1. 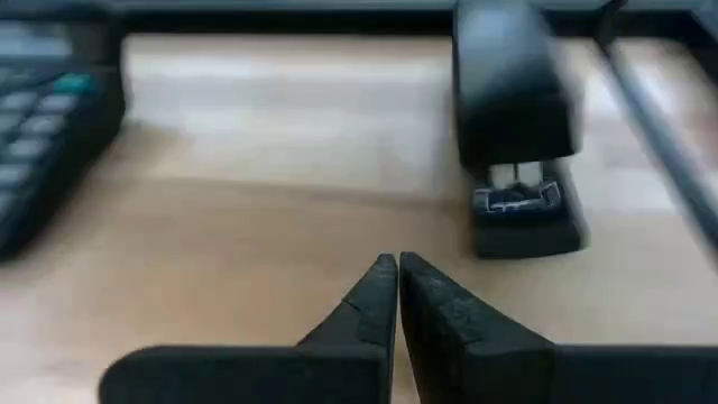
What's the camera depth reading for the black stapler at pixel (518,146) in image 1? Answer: 5.3 inches
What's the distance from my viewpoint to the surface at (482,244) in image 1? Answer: 5.5 inches
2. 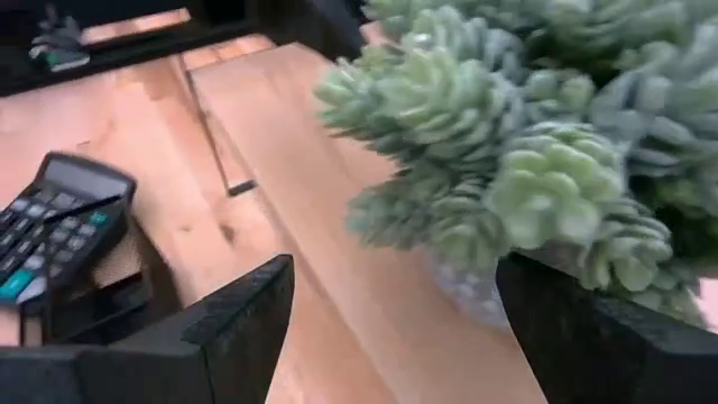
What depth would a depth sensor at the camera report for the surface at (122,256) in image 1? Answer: 6.0 inches
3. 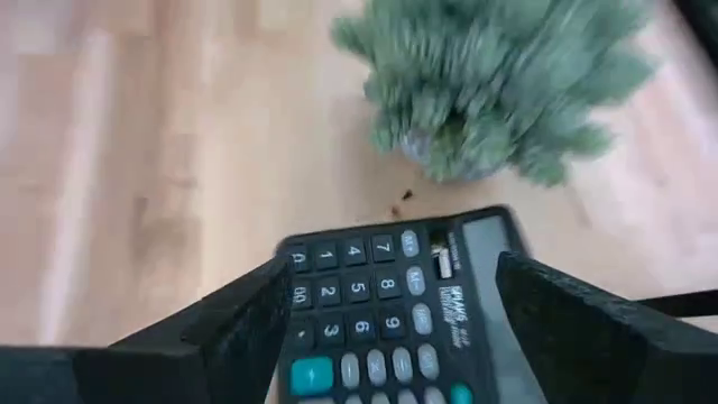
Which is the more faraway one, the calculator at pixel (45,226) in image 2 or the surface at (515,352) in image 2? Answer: the calculator at pixel (45,226) in image 2
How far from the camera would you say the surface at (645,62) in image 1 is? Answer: 8.3 inches
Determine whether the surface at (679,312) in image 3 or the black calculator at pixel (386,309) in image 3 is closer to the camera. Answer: the black calculator at pixel (386,309) in image 3
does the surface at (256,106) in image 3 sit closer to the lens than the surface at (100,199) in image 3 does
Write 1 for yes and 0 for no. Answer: 0
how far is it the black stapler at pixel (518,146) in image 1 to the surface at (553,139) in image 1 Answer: 0.5 inches
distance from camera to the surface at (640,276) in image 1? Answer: 5.2 inches
